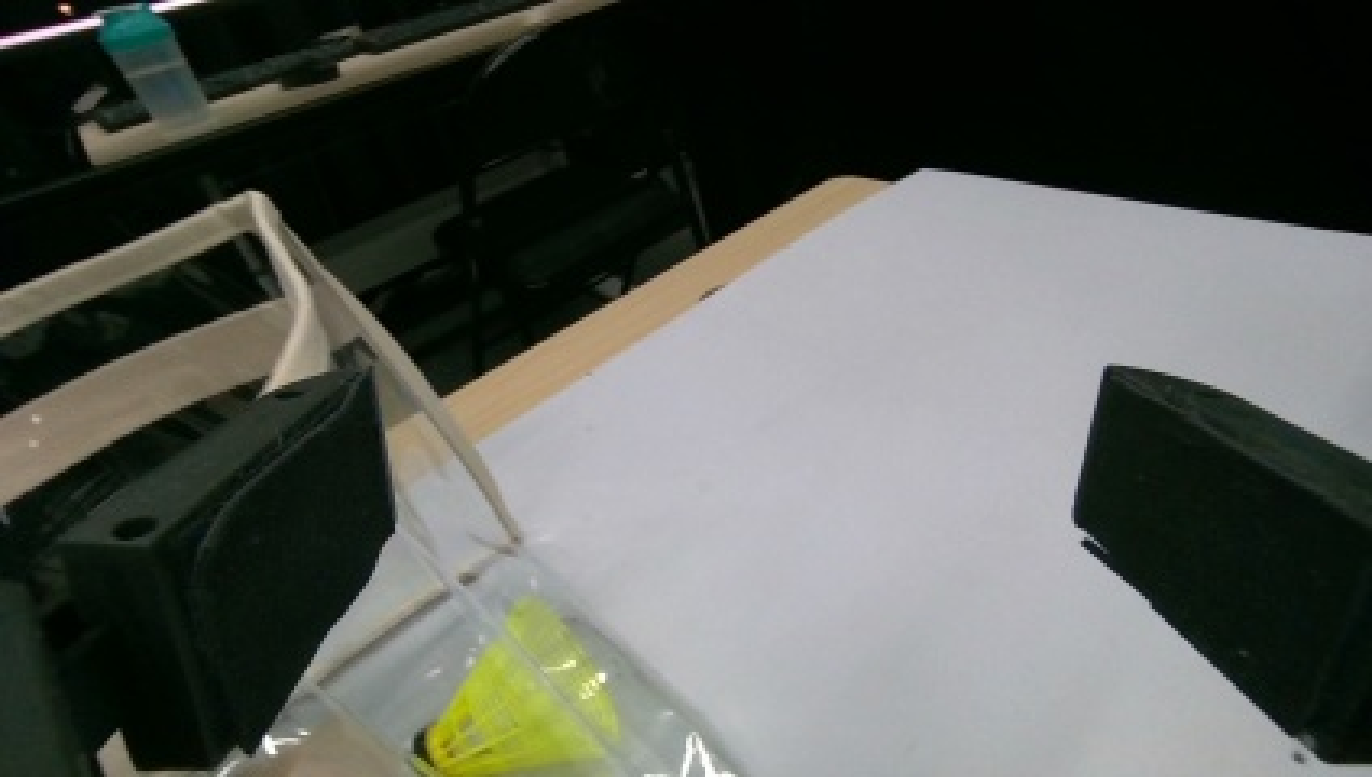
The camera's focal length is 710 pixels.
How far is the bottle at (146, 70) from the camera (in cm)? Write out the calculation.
Physical size ≈ 9.1 cm
Edge pixels: (127, 83), (180, 47)
Size in pixels = √((180 − 127)² + (83 − 47)²) = 64 px
Distance from the camera = focal length × physical size / size in pixels = 710 × 9.1 / 64 = 101.0 cm
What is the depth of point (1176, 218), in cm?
51.6
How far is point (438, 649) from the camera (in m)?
0.317
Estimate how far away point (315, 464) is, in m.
0.075
